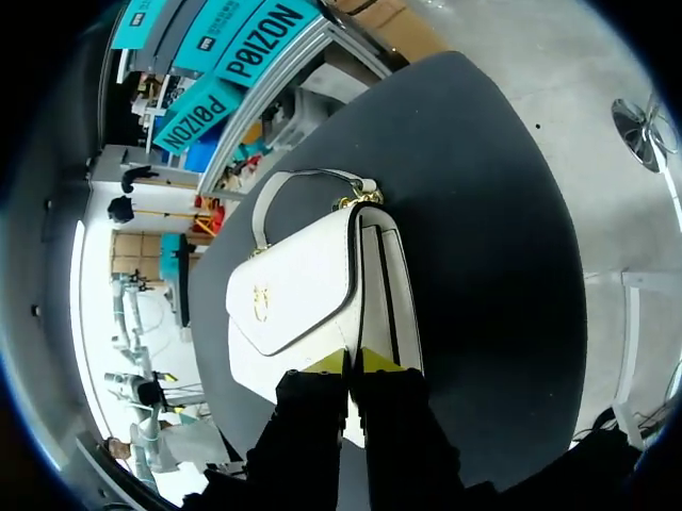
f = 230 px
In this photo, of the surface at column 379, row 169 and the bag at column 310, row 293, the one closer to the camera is the bag at column 310, row 293.
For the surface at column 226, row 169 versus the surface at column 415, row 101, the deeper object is the surface at column 226, row 169.
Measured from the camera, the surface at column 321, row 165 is 21 cm away.
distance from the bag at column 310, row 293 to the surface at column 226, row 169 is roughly 295 cm
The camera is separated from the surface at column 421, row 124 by 14 cm.
